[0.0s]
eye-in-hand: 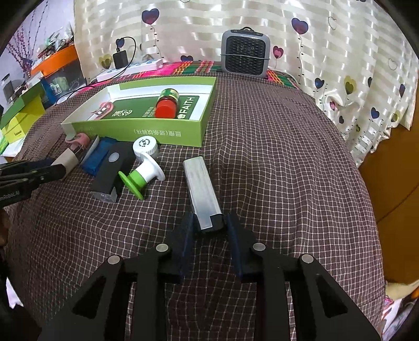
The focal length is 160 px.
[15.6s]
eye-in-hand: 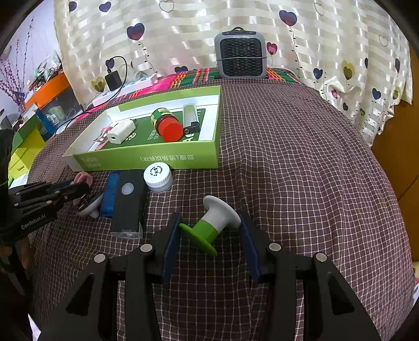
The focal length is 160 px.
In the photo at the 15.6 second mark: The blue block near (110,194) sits 14.4 centimeters from the camera.
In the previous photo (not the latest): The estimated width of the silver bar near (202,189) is 1.9 centimeters.
